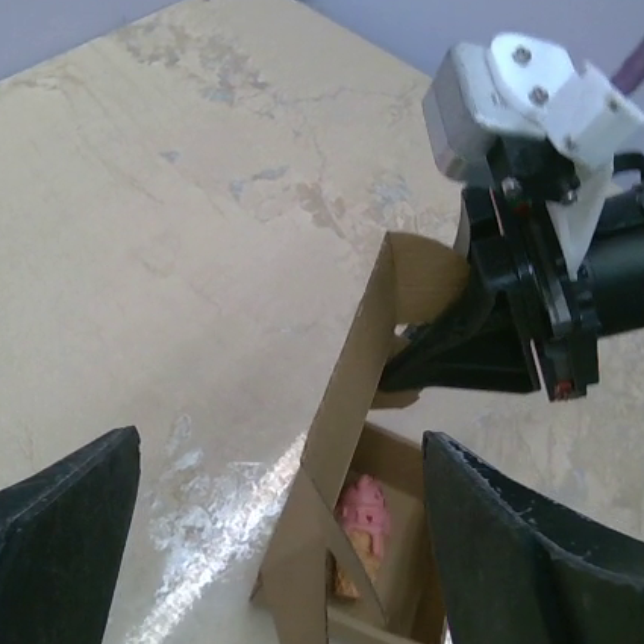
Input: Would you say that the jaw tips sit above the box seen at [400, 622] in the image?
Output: yes
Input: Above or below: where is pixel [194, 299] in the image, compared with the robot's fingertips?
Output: above
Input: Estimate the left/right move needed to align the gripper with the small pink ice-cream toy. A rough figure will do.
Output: 4 cm to the right
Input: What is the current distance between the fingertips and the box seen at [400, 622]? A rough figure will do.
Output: around 26 cm
